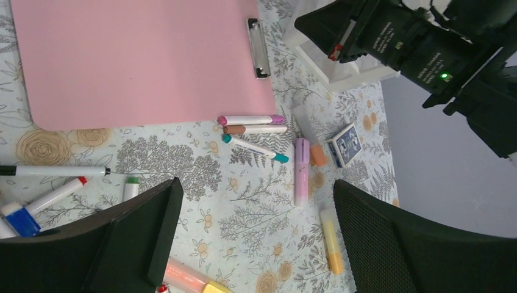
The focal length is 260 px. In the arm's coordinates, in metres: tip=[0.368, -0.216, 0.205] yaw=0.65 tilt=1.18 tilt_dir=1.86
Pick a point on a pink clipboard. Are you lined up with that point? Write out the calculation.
Pink clipboard: pixel (133, 62)
Where the gripper would land, going straight down: (146, 188)
Gap right in the image ~ -0.026 m
Gap up in the image ~ 0.143 m
Image right, in the arm's axes = (cos(yaw), sin(yaw)) = (cos(0.65), sin(0.65)) = (0.796, 0.605)
Image up, in the arm's axes = (-sin(yaw), cos(yaw)) = (-0.605, 0.796)
Move = gap right * image right + gap up * image up = -0.026 * (0.796, 0.605) + 0.143 * (-0.605, 0.796) = (-0.107, 0.098) m
Goal = tip + move = (0.368, -0.216) + (-0.107, 0.098) = (0.261, -0.118) m
Distance to move = sqrt((-0.107)**2 + 0.098**2) = 0.145 m
Lined up (within 0.02 m)? 0.145 >= 0.02, so no
